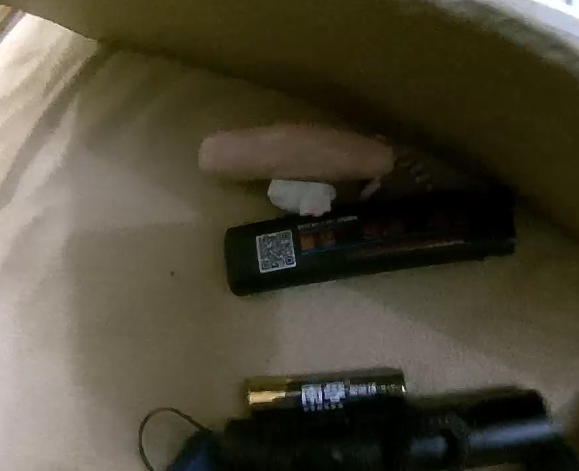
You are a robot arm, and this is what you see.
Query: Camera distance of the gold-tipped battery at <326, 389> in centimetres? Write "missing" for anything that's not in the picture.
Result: 9.5 centimeters.
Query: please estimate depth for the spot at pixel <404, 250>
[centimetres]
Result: 9.9 centimeters.
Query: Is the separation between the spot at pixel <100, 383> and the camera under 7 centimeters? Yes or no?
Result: No.
